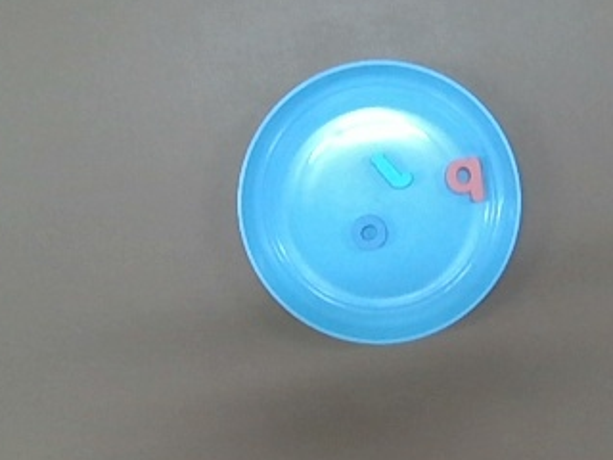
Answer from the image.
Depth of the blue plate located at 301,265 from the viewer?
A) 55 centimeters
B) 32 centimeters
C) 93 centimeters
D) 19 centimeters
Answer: A
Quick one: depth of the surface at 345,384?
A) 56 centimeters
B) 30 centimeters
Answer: A
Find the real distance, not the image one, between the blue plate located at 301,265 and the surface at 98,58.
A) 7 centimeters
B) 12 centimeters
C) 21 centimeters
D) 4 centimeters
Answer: C
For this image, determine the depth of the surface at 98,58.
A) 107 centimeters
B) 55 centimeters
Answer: B
